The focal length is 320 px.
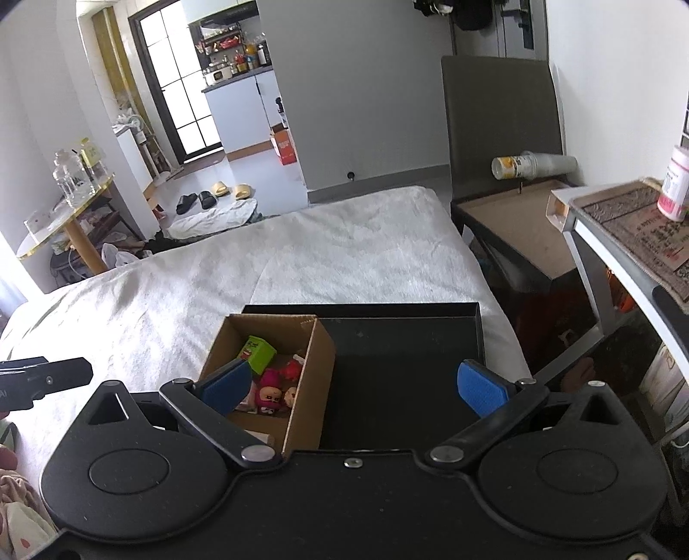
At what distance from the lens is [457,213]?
712 mm

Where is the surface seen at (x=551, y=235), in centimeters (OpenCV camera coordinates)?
(44.8, -11.1, 62.3)

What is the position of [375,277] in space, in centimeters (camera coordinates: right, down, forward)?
(4.1, -1.4, 61.1)

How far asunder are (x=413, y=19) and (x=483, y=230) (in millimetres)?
1281

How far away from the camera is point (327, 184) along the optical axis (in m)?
1.768

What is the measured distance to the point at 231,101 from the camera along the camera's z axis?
2.307 metres

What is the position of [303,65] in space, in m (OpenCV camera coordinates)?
(-0.243, -1.061, 1.277)

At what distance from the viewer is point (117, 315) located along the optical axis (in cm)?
70.4

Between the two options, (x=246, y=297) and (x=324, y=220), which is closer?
(x=246, y=297)

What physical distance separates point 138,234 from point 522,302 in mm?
2101

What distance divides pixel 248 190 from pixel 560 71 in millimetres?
1910

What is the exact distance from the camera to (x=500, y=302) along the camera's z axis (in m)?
0.616

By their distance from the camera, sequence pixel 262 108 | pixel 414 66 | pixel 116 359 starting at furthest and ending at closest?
1. pixel 262 108
2. pixel 414 66
3. pixel 116 359

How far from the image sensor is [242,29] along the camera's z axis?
2185mm

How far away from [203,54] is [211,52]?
96mm

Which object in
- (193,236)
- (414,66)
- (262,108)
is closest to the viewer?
(414,66)

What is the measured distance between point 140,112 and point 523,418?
3.795m

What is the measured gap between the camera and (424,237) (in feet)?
2.148

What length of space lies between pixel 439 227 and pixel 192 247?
667 millimetres

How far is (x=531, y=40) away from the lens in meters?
0.700

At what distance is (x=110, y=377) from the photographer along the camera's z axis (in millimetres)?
538

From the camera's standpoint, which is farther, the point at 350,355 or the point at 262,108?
the point at 262,108

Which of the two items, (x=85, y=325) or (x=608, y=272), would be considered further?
(x=85, y=325)
